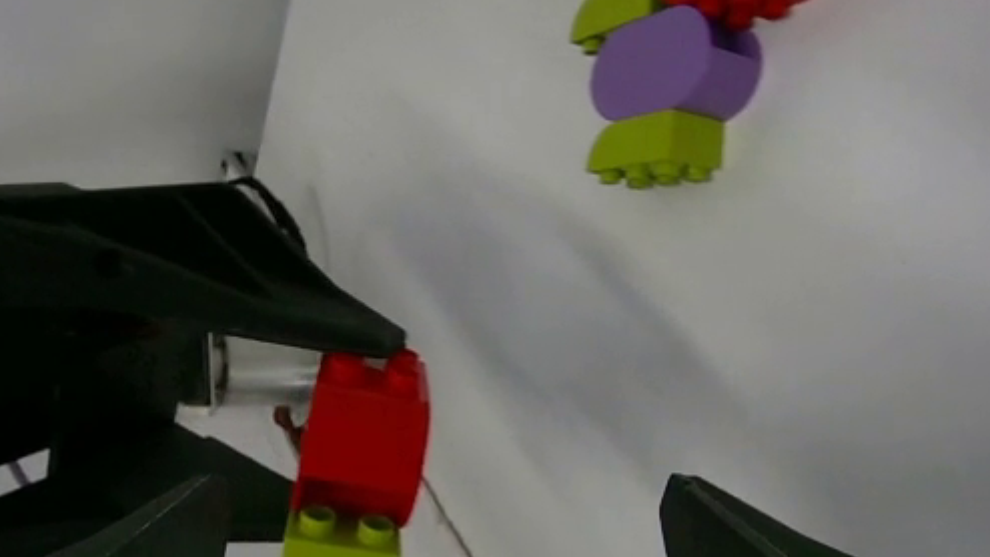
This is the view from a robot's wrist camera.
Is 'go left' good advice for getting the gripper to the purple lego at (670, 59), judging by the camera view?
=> No
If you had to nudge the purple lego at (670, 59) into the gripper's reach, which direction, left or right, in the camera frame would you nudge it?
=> Left
